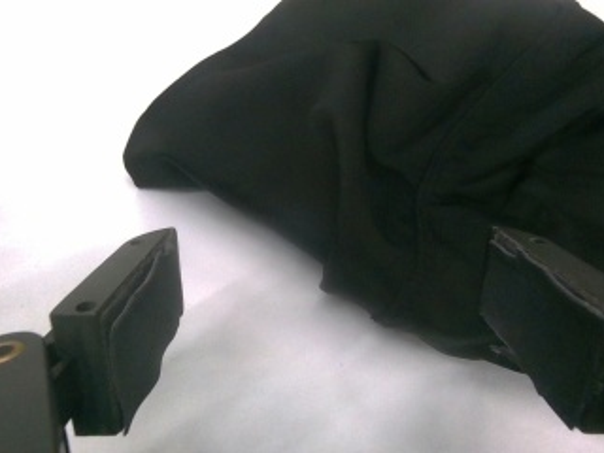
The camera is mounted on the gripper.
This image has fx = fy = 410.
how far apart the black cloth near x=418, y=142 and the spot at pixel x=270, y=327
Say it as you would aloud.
ninety-four millimetres

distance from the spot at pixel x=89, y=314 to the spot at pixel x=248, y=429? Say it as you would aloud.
sixty-seven millimetres

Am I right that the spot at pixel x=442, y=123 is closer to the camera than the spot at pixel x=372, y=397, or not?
no

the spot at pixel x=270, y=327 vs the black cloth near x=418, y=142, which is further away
the black cloth near x=418, y=142

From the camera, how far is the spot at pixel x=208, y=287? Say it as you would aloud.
one hundred twenty-nine millimetres

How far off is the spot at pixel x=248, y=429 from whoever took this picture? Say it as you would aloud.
one hundred eleven millimetres

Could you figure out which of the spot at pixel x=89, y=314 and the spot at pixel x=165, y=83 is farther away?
the spot at pixel x=165, y=83

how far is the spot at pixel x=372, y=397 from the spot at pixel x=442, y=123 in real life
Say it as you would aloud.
one hundred ten millimetres

